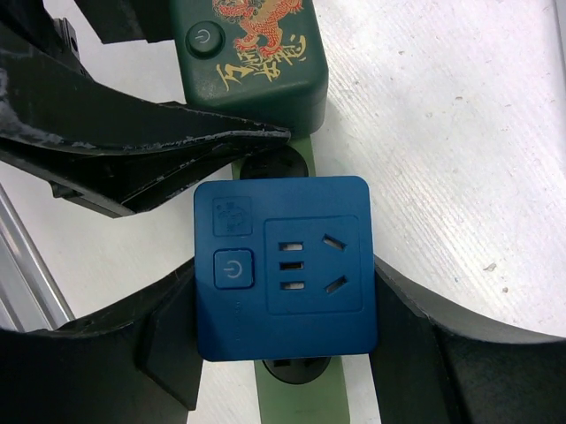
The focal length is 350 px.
[request] Give me the side offset to the strip at <305, 401>, measured from the fingertips. (Unit: inches) Just the number. Use signs: + is right.
[reply] 0.3
[request] What is the current distance between the fingertips and the blue cube at <286, 265> (inches)? Just the number.
[reply] 1.4
